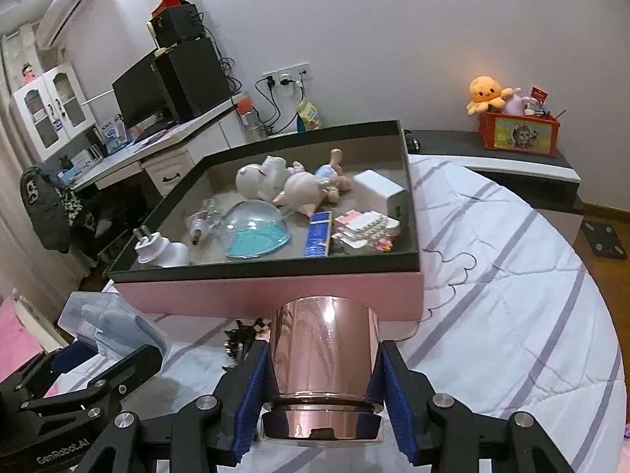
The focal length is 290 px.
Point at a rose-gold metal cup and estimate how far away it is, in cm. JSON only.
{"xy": [328, 399], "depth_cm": 8.6}
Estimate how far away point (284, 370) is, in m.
0.094
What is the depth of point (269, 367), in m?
0.099
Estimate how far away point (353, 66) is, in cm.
100.1
